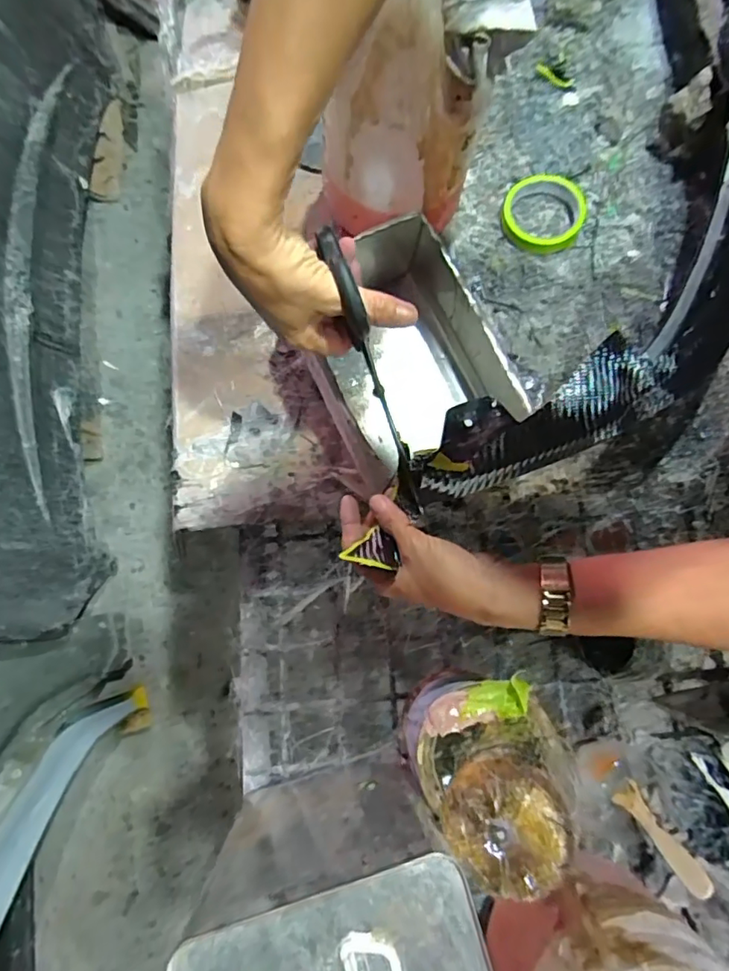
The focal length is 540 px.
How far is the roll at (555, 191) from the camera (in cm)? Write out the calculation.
Edges: (500, 213), (587, 213)
Actual span ≈ 10.2 cm
Apparent span = 587 − 500 = 87 px
Depth = focal length × actual span ÷ apparent span = 540 × 10.2 ÷ 87 = 63.3 cm
